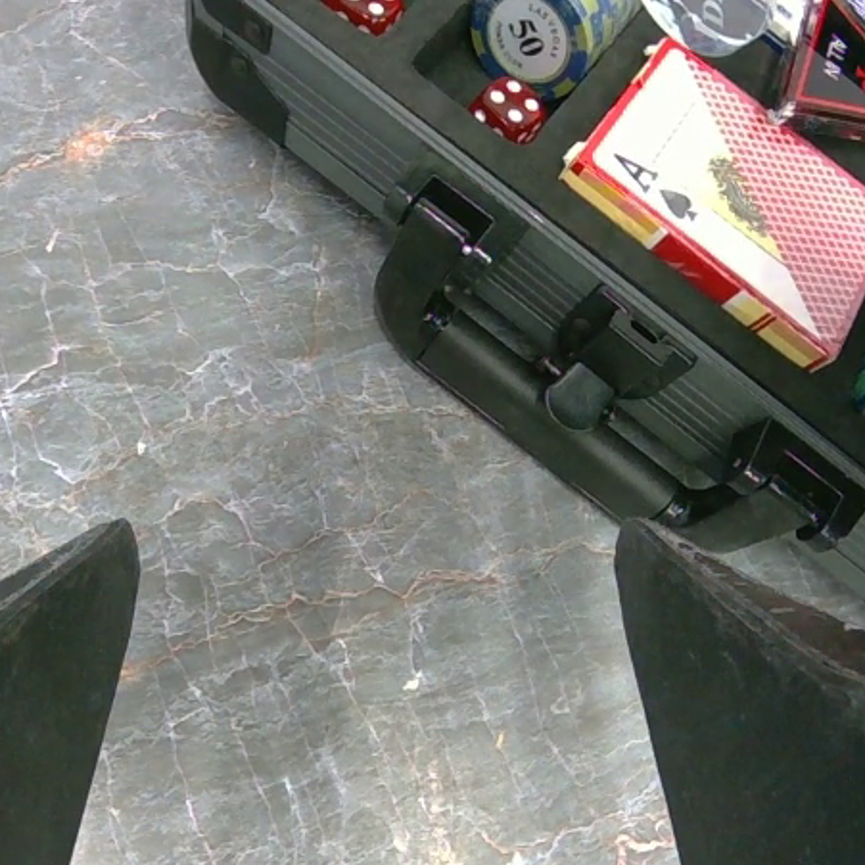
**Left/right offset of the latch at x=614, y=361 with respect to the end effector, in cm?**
6.5 centimetres to the right to line up with the latch at x=614, y=361.

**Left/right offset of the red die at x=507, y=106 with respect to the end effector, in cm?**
3.8 centimetres to the right to line up with the red die at x=507, y=106.

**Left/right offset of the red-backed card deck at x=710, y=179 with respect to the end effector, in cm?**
9.4 centimetres to the right to line up with the red-backed card deck at x=710, y=179.

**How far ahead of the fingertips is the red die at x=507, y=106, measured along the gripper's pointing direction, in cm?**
14.6 centimetres from the fingertips.

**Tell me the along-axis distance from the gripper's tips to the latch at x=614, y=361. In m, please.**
That'd be 0.080 metres.

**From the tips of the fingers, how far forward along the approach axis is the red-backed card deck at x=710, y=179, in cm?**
12.4 centimetres along the approach axis.

